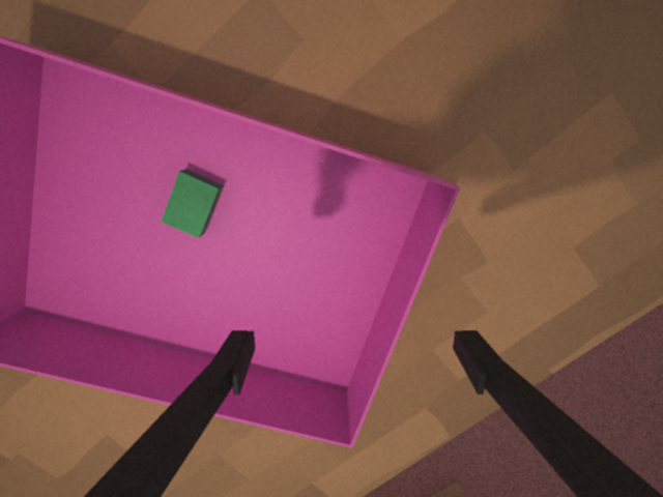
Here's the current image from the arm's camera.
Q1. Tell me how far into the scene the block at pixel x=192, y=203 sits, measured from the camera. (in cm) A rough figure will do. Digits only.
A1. 26

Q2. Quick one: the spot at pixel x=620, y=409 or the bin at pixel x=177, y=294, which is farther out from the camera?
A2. spot at pixel x=620, y=409

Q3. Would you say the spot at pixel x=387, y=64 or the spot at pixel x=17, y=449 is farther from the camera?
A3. spot at pixel x=17, y=449

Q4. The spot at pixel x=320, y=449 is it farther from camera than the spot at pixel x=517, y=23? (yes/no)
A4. Yes.

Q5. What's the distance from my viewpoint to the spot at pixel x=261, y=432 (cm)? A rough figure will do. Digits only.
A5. 34

